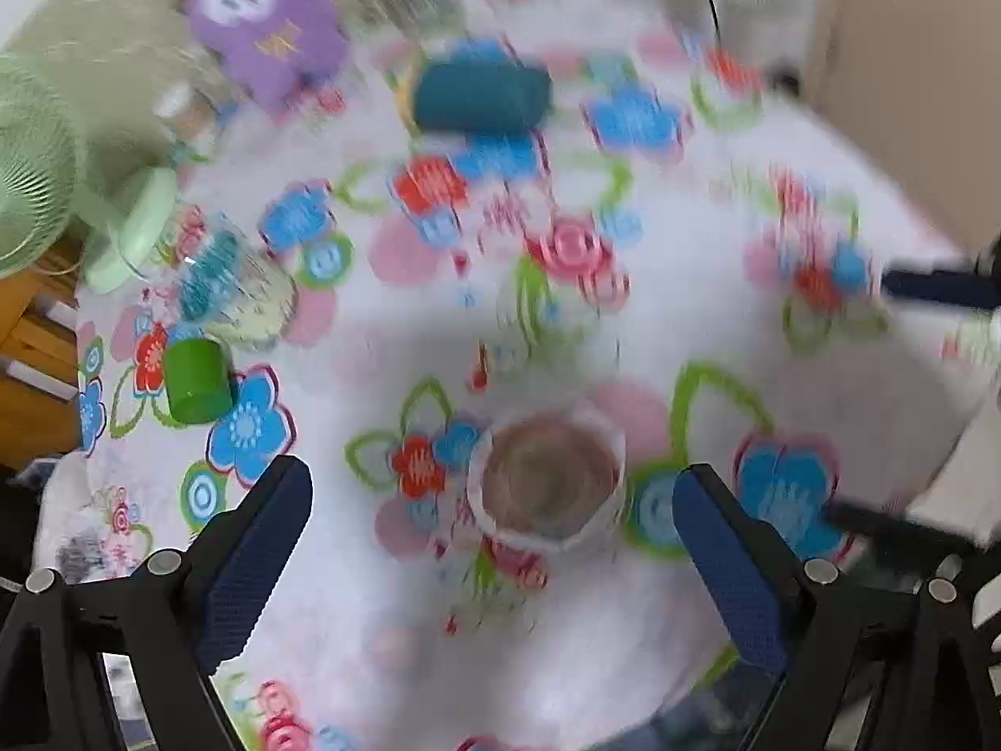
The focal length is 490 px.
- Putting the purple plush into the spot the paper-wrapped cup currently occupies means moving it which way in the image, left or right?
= right
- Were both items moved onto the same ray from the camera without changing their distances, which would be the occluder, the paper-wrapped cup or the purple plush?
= the paper-wrapped cup
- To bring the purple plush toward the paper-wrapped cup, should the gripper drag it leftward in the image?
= no
